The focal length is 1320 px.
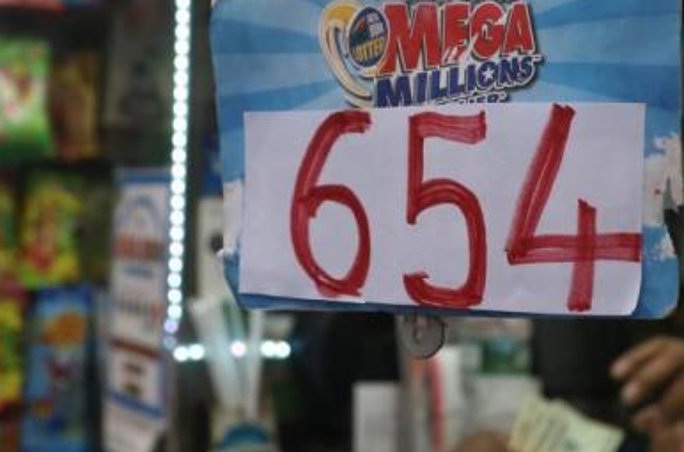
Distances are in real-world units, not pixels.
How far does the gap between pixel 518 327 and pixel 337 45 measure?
1213 mm

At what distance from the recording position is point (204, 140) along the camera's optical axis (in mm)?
2195

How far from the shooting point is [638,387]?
1.79 meters

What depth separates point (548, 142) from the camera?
75 cm

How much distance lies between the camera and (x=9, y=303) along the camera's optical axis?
3.28 meters

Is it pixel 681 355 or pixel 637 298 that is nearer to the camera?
pixel 637 298

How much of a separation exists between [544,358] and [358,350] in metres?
0.30

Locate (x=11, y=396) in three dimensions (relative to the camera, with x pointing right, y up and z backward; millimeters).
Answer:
(-824, -424, -3227)

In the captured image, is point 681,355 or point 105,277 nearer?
point 681,355

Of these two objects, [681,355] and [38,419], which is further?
[38,419]

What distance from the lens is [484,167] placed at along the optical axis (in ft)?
2.52

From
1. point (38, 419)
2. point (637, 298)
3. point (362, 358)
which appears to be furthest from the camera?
point (38, 419)

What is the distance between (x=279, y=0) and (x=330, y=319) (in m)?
1.33

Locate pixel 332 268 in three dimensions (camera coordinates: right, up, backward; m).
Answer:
(-0.01, -0.03, -0.81)

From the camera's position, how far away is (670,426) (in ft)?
5.98

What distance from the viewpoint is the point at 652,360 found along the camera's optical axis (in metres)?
1.80

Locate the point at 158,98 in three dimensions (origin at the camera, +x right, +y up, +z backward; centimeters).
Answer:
(-40, 28, -285)

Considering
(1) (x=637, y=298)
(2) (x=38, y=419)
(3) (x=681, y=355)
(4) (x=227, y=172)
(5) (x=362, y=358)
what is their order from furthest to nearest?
(2) (x=38, y=419)
(5) (x=362, y=358)
(3) (x=681, y=355)
(4) (x=227, y=172)
(1) (x=637, y=298)

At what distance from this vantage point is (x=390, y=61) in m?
0.79

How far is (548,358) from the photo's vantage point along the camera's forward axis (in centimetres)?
207

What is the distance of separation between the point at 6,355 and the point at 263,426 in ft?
4.18

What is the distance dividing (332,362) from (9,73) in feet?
4.68

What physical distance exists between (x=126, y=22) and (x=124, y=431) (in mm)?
1023
